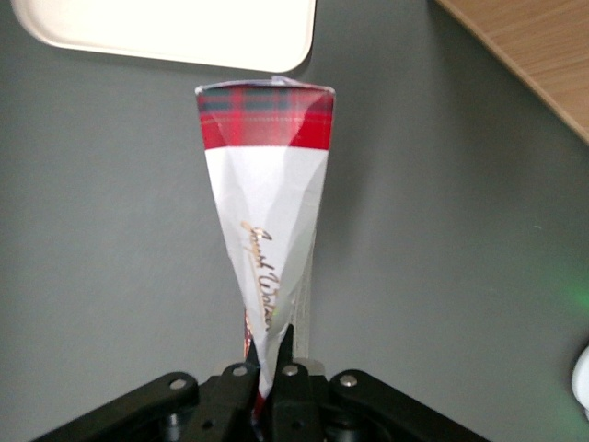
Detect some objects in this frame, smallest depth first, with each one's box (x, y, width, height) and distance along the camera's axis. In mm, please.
- brown wooden board: [436, 0, 153, 142], 321 mm
- white plastic object: [11, 0, 305, 72], 349 mm

